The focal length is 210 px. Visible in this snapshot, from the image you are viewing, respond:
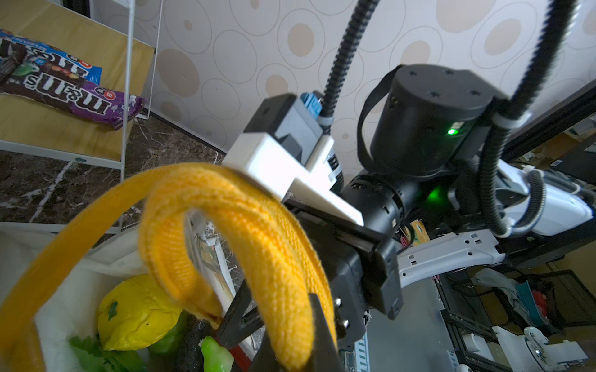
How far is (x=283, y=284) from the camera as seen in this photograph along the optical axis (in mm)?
61

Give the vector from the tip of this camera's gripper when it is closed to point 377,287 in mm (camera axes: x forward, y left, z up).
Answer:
(29, -49, -5)

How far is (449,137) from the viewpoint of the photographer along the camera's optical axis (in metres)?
0.131

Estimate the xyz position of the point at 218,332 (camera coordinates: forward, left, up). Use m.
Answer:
(0.133, 0.049, -0.087)

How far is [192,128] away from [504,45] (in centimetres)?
76.8

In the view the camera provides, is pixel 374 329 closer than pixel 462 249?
No

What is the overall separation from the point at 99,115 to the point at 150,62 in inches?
7.59

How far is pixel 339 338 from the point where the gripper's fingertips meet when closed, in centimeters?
6.2

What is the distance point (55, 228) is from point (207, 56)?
42.2 cm

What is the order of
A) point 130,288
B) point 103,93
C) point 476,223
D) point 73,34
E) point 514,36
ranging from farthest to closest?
point 514,36 > point 73,34 > point 103,93 > point 130,288 > point 476,223

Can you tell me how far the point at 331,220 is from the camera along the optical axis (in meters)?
0.140

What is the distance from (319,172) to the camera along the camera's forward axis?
115 millimetres

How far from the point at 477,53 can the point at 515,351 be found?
36.41 inches

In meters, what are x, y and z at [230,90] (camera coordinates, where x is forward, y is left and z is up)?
(0.542, 0.168, 0.235)

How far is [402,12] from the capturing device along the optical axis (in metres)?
0.408

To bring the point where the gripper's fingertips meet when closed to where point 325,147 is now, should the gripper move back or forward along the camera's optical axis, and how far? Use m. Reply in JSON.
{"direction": "forward", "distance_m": 0.019}

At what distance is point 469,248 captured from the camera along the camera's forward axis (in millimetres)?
347

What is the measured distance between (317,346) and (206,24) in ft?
1.909

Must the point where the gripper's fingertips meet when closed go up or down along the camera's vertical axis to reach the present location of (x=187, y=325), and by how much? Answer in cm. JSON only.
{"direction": "down", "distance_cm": 11.5}

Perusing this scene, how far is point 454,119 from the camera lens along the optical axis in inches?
4.76

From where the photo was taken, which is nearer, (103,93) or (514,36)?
(103,93)

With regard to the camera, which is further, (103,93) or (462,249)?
(462,249)

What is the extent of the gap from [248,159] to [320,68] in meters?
0.479

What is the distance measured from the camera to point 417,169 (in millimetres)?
151

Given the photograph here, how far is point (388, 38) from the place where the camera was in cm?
43.7

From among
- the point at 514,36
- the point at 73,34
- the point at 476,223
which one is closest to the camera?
the point at 476,223

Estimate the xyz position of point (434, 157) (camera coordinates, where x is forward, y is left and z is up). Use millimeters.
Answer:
(142, -95, 18)
